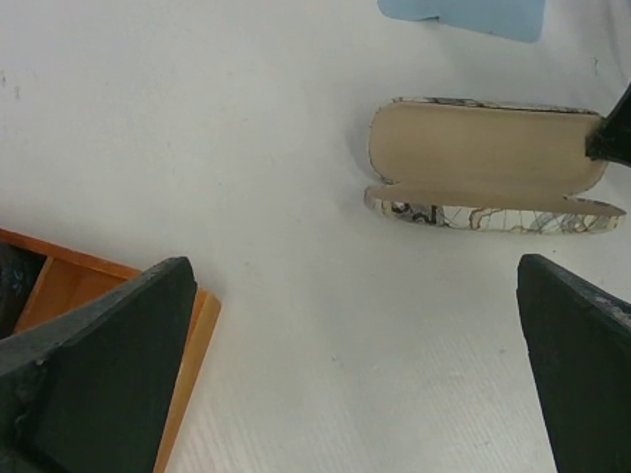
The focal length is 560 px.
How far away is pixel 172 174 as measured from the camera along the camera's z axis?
0.38 meters

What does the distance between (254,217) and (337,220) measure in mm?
54

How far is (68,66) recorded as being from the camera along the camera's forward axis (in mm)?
400

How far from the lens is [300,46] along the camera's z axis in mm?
406

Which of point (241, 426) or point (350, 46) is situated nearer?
point (241, 426)

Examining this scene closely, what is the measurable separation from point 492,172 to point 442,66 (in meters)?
0.10

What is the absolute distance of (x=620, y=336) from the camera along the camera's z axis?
0.09 metres

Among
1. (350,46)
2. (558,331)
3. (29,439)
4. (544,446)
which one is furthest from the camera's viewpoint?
(350,46)

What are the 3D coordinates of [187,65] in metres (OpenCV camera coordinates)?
(-0.091, -0.123, 0.401)

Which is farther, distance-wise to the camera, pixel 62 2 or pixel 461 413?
pixel 62 2

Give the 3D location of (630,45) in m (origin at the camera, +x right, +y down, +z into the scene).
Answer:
(0.248, -0.150, 0.410)

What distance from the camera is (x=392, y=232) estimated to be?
1.211 feet

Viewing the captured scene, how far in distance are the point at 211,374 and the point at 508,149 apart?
22.8cm

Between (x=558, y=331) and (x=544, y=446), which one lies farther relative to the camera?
(x=544, y=446)

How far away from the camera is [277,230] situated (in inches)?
14.54

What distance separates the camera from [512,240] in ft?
1.21

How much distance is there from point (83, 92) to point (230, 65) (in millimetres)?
102

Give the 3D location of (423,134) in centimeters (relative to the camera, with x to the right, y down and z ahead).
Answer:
(6.8, -6.4, 34.1)

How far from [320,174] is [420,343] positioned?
0.13 metres

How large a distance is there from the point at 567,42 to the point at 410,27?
124 millimetres

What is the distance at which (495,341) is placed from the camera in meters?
0.35

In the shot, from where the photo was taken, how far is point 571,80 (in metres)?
0.40

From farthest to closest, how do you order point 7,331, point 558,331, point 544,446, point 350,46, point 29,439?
point 350,46 → point 544,446 → point 7,331 → point 558,331 → point 29,439
